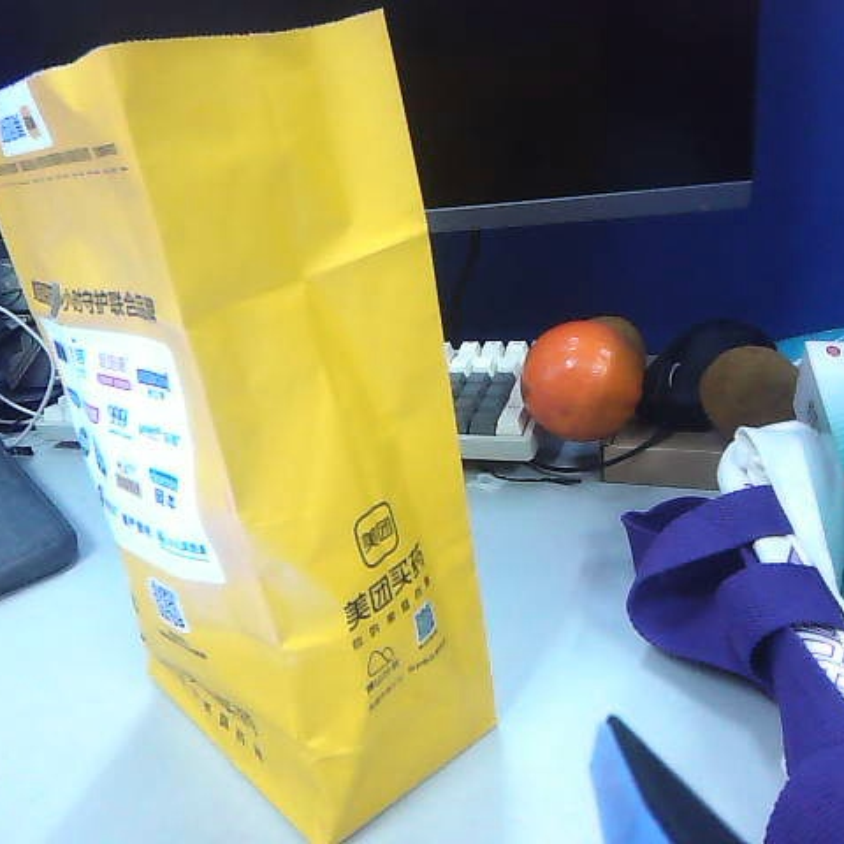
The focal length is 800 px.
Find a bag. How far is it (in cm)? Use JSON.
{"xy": [268, 407], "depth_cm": 24.0}
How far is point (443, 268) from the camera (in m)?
0.675
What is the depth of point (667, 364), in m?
0.535
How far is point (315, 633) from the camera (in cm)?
26.3
